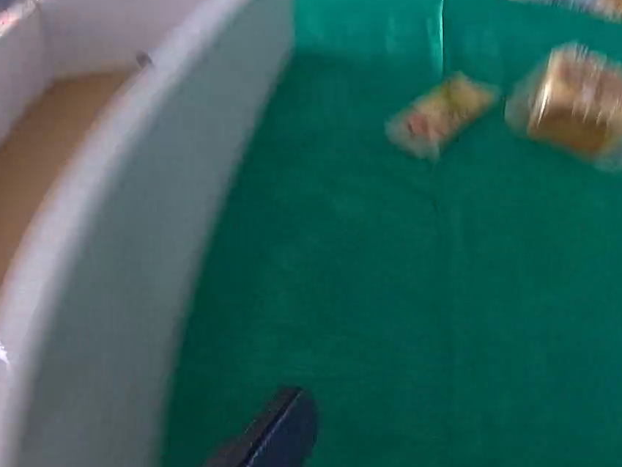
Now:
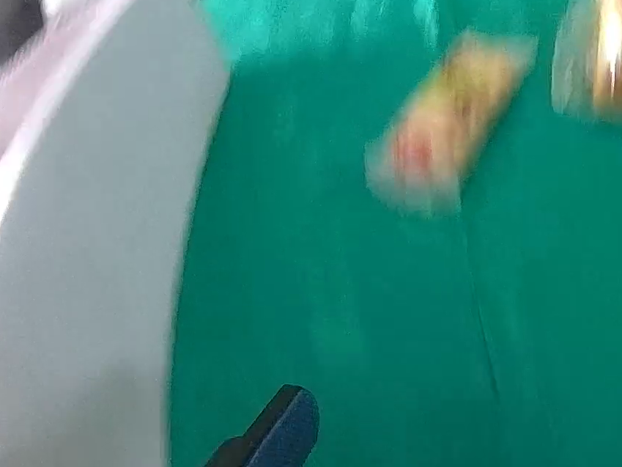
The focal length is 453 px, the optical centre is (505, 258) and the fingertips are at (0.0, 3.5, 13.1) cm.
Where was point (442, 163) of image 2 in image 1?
[435, 135]
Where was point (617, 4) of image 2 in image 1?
[555, 75]
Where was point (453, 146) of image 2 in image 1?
[442, 128]
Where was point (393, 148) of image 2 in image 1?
[404, 121]
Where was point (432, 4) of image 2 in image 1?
[442, 48]
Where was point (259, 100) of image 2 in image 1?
[314, 74]
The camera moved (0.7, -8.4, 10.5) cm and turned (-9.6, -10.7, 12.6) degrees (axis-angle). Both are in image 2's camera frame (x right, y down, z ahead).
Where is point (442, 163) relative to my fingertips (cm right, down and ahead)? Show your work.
Same point in image 1: (435, 135)
Lens distortion: small
With the camera's turn undone = (435, 135) rotated by (9.6, 10.7, -12.6) degrees = (483, 62)
Disparity in y = 62 − 163 = -101 px
Pixels from centre = 62 − 258 = -196 px
Depth = (focal length × move down − pixels from centre × move ahead) ÷ disparity = (453 × (-8.4) − (-196) × 10.5) ÷ (-101) = (-3805.2 − (-2058)) ÷ (-101) = -1747.2 ÷ (-101) = 17.3 cm
Right of the camera = (x − centre x) × depth ÷ focal length = (442 − 505) × 17.3 ÷ 453 = -2.4 cm
Down from the camera = (y − centre y) × depth ÷ focal length = (163 − 258) × 17.3 ÷ 453 = -3.6 cm
From the fingertips = (right, down, depth) − fingertips = (-2.4, -3.6, 17.3) − (0.0, 3.5, 13.1) = (-2.4, -7.1, 4.2) cm
If I closed now, would that point be between the fingertips? no
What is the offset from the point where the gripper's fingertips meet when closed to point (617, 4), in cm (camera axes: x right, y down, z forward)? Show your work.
Same point in image 1: (555, 75)
Lens distortion: too large to triangulate
Depth by eye ≈ 16.0 cm
Right of the camera ≈ 4.6 cm
Down from the camera ≈ -10.3 cm
From the fingertips = (right, down, depth) − fingertips = (4.6, -10.3, 16.0) − (0.0, 3.5, 13.1) = (4.6, -13.8, 2.9) cm
If I closed now, would that point be between the fingertips? no
